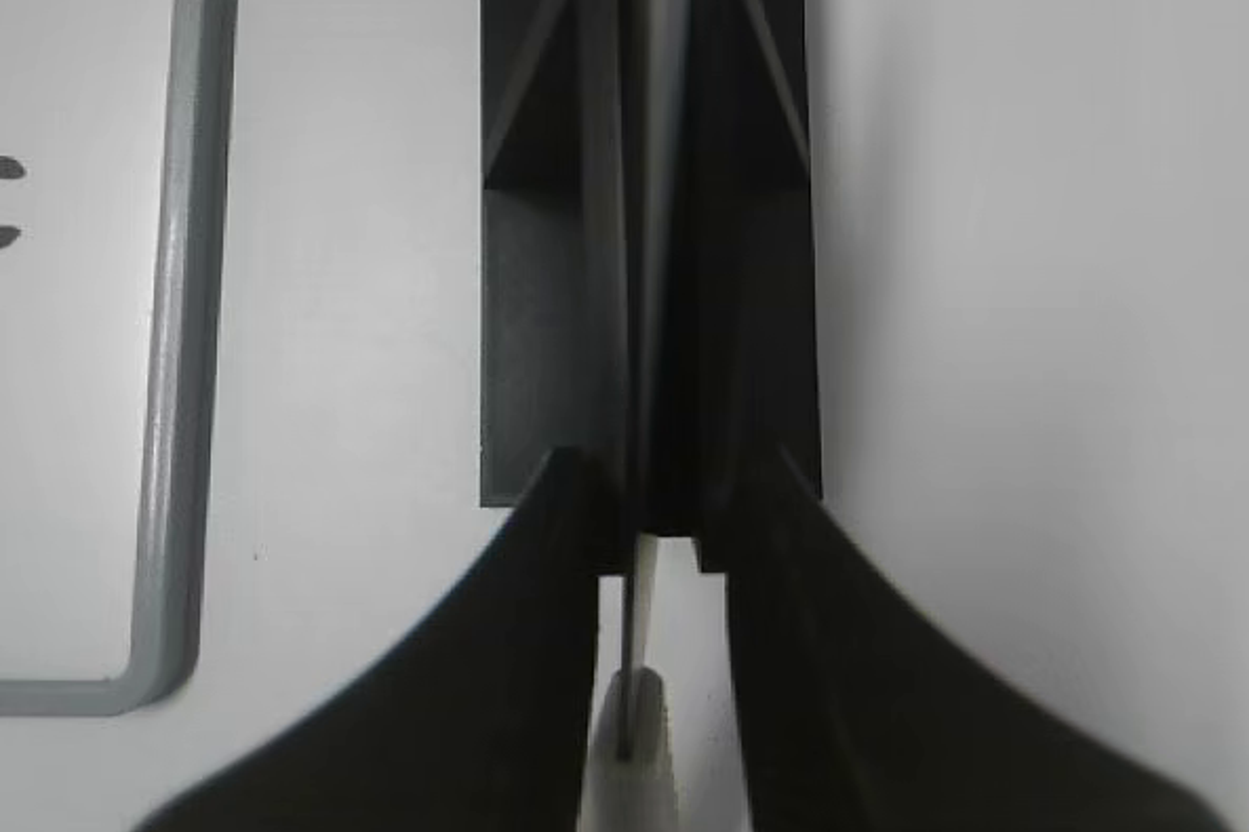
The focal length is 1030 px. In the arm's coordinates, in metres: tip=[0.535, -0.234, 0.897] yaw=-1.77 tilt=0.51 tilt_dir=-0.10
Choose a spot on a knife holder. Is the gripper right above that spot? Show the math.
Knife holder: at (540, 319)
Spot straight below the gripper: (687, 453)
Gap right in the picture ≈ -0.032 m
Gap up in the picture ≈ 0.030 m
Picture right, in the arm's axes = (cos(yaw), sin(yaw)) = (cos(-1.77), sin(-1.77)) = (-0.198, -0.980)
Picture up, in the arm's axes = (-sin(yaw), cos(yaw)) = (0.980, -0.198)
Move = gap right × picture right + gap up × picture up = -0.032 × (-0.198, -0.980) + 0.030 × (0.980, -0.198) = (0.036, 0.025) m
Goal = tip + move = (0.535, -0.234) + (0.036, 0.025) = (0.571, -0.209) m
Distance to move = √(0.036² + 0.025²) = 0.044 m
Lined up (within 0.02 m)? 0.044 ≥ 0.02, so no
